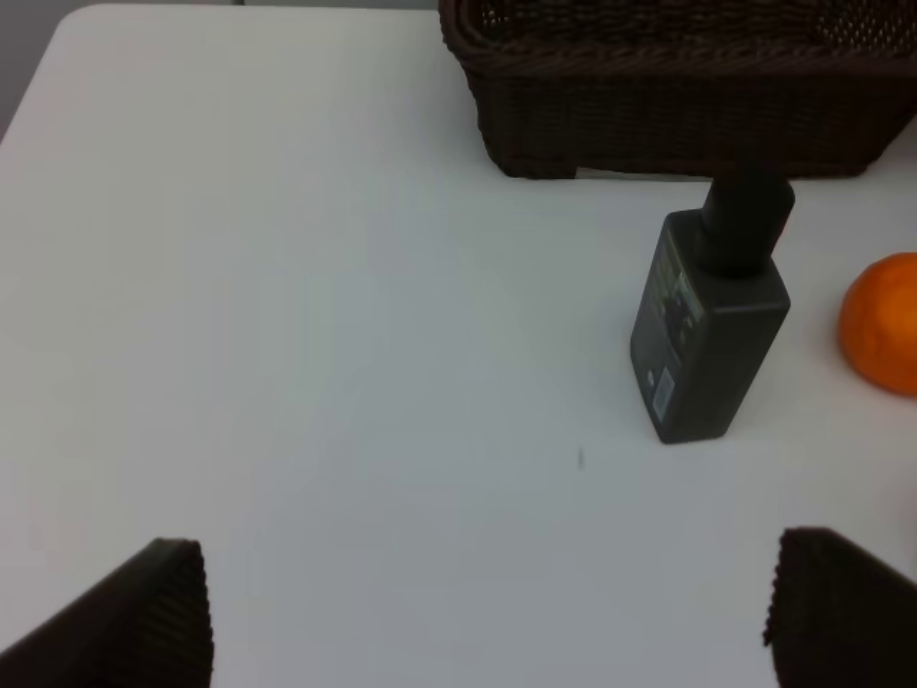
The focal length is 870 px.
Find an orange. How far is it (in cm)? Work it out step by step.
Position in the image: (877, 328)
Opposite edges: (877, 263), (877, 383)
Span in the image = 383 - 263 = 120 px
True span ≈ 6.3 cm
Depth = focal length * true span / span in the image = 870 * 6.3 / 120 = 45.7 cm
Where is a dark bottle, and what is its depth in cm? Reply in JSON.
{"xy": [714, 307], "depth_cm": 35.5}
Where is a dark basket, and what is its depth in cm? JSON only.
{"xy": [638, 86], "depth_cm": 47.4}
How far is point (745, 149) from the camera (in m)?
0.520
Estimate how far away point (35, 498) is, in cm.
40.9
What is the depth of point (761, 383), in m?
0.460
